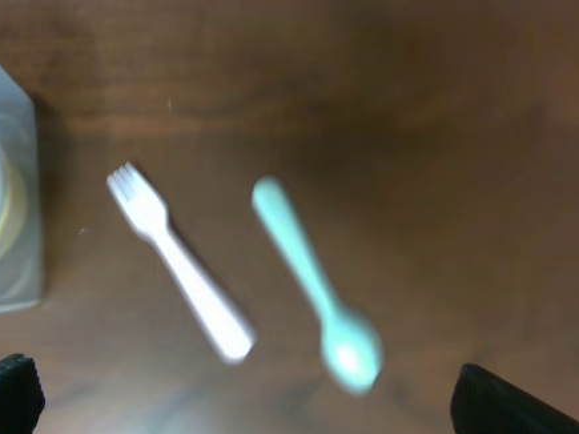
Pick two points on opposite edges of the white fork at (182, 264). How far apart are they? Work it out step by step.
True size ≈ 16.7 cm
Edges: (117, 169), (245, 356)
Size in pixels = sqrt((245 - 117)^2 + (356 - 169)^2) = 227 px
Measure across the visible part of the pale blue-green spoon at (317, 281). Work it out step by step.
True size ≈ 16.3 cm
Edges: (266, 178), (370, 386)
Size in pixels = sqrt((370 - 266)^2 + (386 - 178)^2) = 233 px
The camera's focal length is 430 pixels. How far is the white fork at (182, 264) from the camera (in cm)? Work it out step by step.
Depth = focal length * true size / size in pixels = 430 * 16.7 / 227 = 31.6 cm
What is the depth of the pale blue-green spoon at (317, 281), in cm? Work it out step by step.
Depth = focal length * true size / size in pixels = 430 * 16.3 / 233 = 30.1 cm
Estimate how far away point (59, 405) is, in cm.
30.6
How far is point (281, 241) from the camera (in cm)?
31.2
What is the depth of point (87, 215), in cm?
32.4
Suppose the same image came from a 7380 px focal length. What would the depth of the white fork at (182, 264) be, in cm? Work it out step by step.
Depth = focal length * true size / size in pixels = 7380 * 16.7 / 227 = 542.9 cm
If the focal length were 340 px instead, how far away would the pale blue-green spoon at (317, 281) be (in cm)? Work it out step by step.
Depth = focal length * true size / size in pixels = 340 * 16.3 / 233 = 23.8 cm
